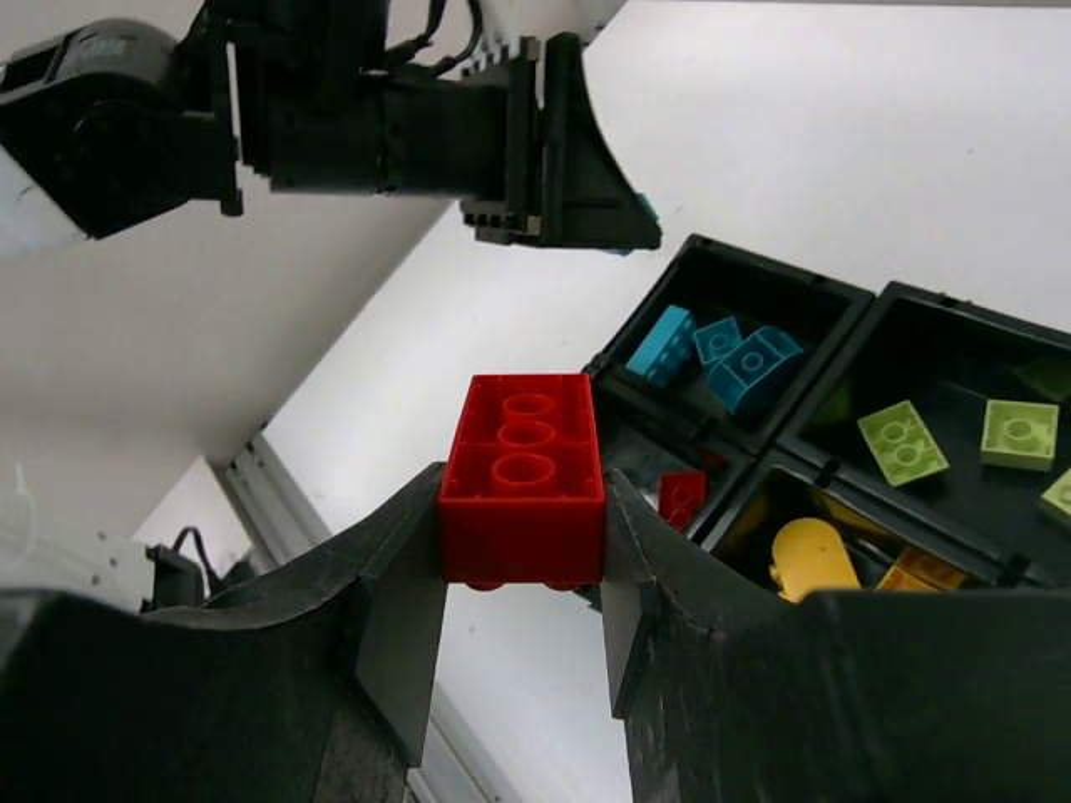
> Suppose scene points in front of the lens get negative z values. Which object's z is the minimum of the two, the lime green brick at (906, 450) or the red lego at (522, 494)?
the lime green brick
> In the camera's view, which way would the red lego at (522, 494) need to slide to line up with the lime green brick at (906, 450): left or right?
right
> The arm must reach the red lego at (522, 494), starting from the lime green brick at (906, 450); which direction across the image is that, left or right?
left
